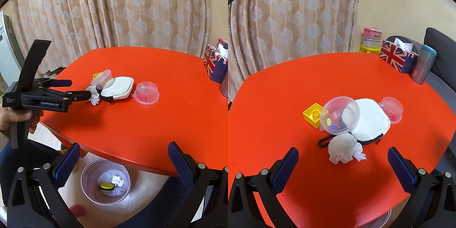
How far off is the bin at (105, 178) from whoever took this picture? No need to be exact. Reply in plain English.
=> In camera coordinates, the bin at (105, 178) has a depth of 21 inches.
Quick one: pixel (193, 127) or pixel (199, 162), which is farther out from the camera? Reply in plain English.
=> Of pixel (199, 162) and pixel (193, 127), the more distant from the viewpoint is pixel (193, 127).
Please compare pixel (64, 77) and pixel (102, 139) and say which is nearer to the camera. Reply in plain English.
=> When pixel (64, 77) and pixel (102, 139) are compared by distance to the camera, the closer is pixel (102, 139).
Who's closer to the camera, pixel (158, 134) or pixel (109, 178)? Reply in plain English.
=> Comparing pixel (158, 134) with pixel (109, 178), the nearer to the camera is pixel (158, 134).
